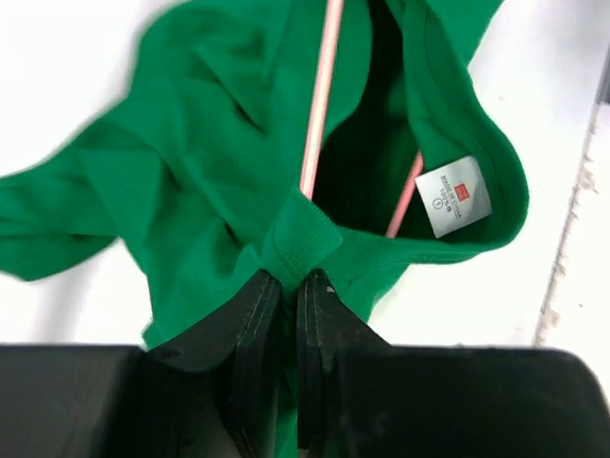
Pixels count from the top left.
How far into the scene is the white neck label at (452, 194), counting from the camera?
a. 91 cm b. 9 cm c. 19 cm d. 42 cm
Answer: c.
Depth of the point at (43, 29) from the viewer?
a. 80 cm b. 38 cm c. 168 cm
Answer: b.
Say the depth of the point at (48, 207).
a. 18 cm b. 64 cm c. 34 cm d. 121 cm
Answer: c.
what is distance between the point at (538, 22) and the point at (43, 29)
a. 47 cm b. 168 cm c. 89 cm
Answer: a.
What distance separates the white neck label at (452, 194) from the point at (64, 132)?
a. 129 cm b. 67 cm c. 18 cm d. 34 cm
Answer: d.
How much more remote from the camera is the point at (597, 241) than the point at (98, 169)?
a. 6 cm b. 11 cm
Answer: a.
